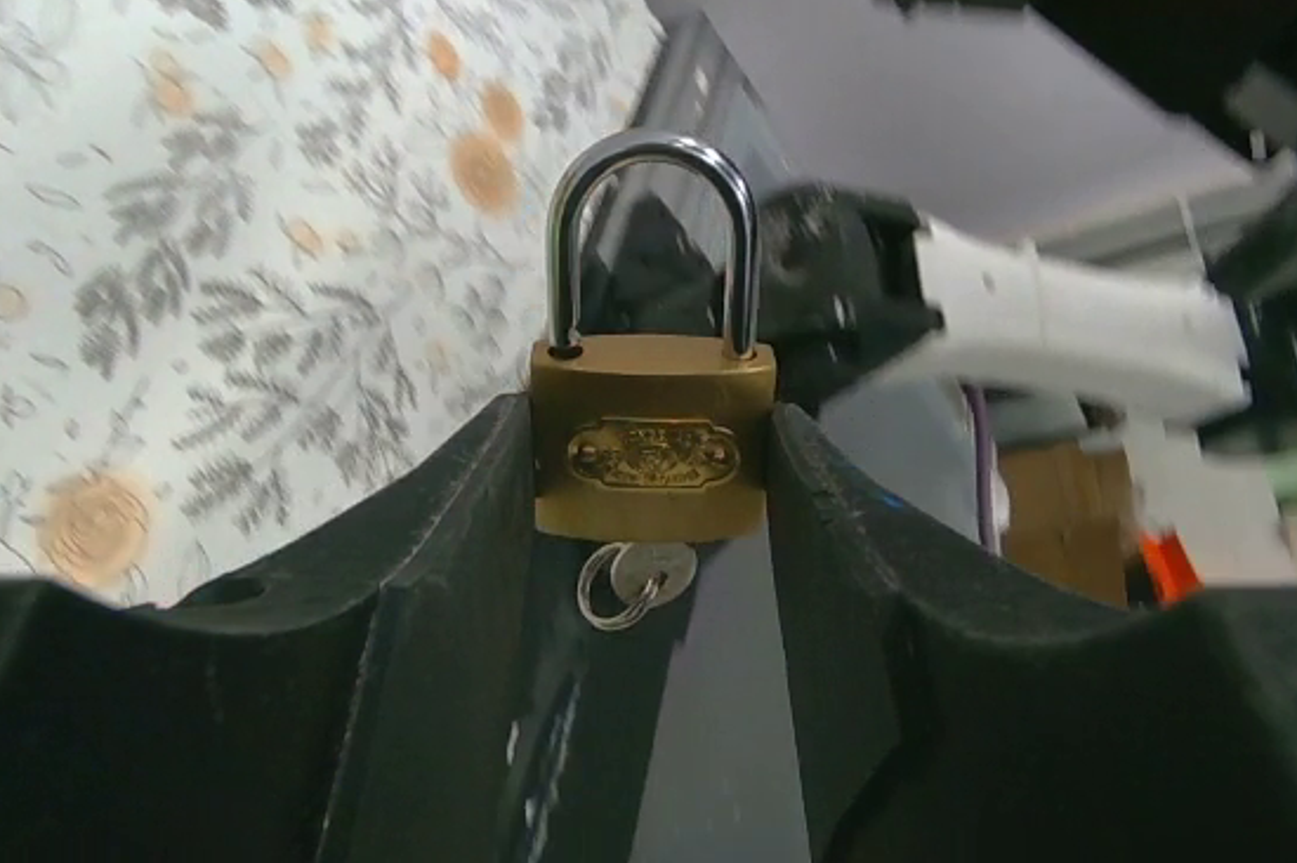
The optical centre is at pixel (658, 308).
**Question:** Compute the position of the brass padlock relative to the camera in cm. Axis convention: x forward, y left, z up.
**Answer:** (13.7, 0.2, -1.6)

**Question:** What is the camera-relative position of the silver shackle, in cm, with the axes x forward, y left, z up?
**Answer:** (14.1, 0.4, 2.4)

